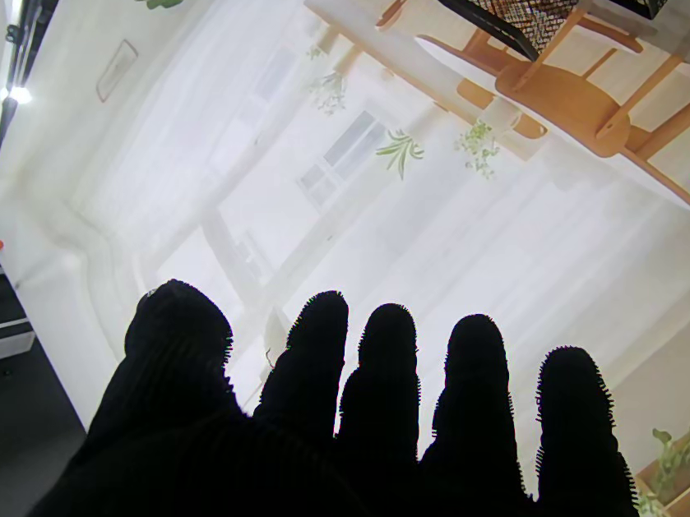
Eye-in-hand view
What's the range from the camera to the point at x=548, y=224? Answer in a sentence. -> The camera sees the point at x=548, y=224 at a depth of 47.0 cm.
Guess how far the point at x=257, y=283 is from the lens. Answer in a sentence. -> Measured from the camera, the point at x=257, y=283 is 68.8 cm away.
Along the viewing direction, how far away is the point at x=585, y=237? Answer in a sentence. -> From the viewpoint of this photo, the point at x=585, y=237 is 44.9 cm away.
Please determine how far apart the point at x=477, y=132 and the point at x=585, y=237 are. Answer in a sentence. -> The point at x=477, y=132 and the point at x=585, y=237 sit about 18.2 cm from each other.
